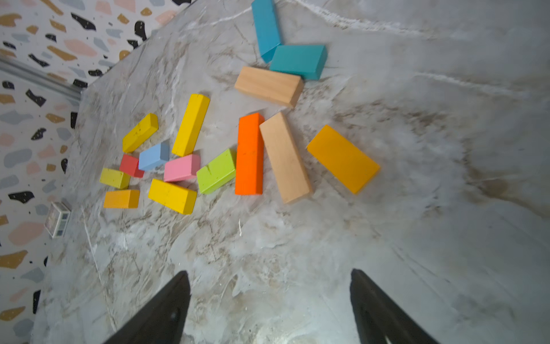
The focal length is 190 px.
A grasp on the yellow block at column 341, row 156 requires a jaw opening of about 29 mm.
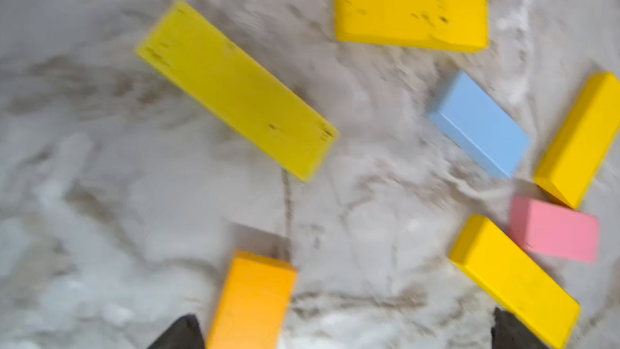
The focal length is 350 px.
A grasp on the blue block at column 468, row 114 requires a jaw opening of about 33 mm.
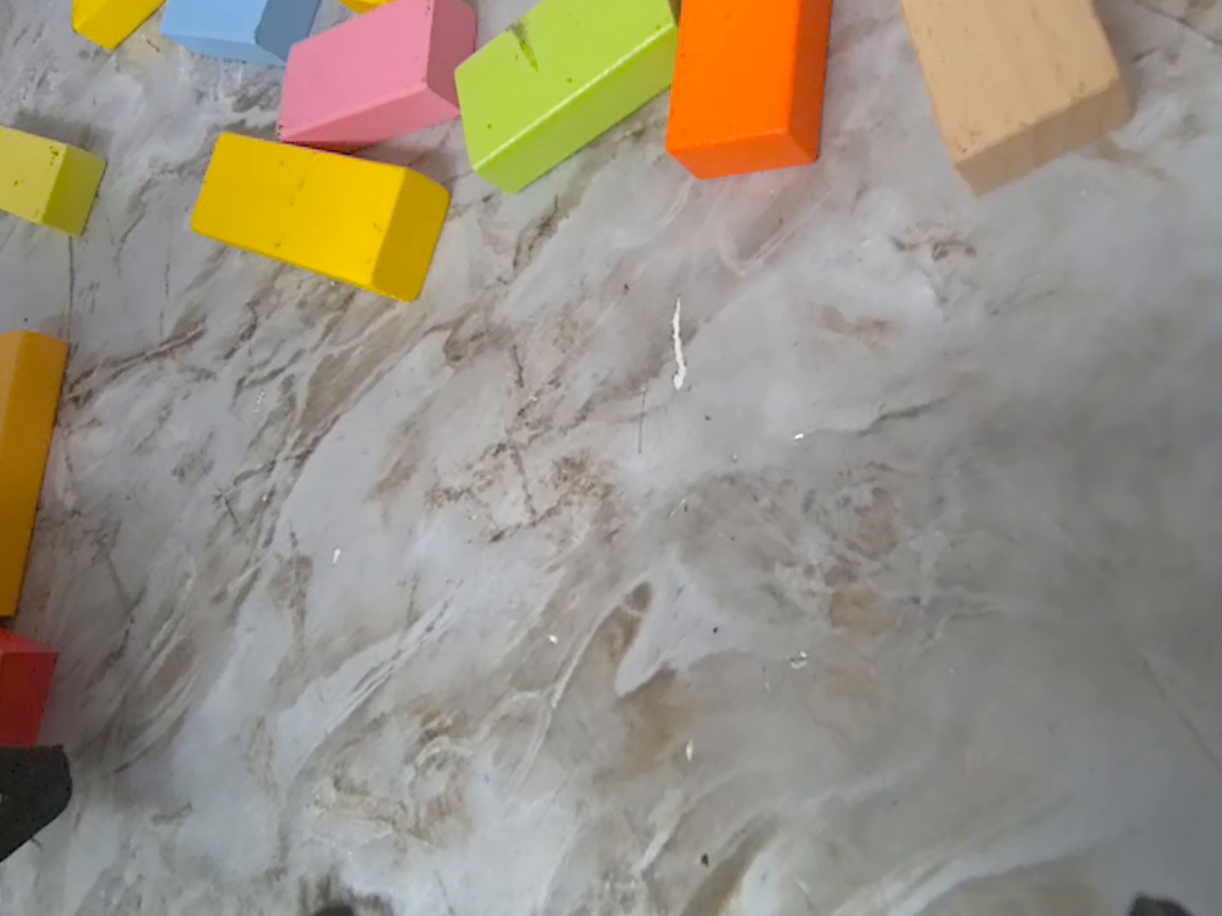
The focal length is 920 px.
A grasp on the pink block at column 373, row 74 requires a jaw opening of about 32 mm.
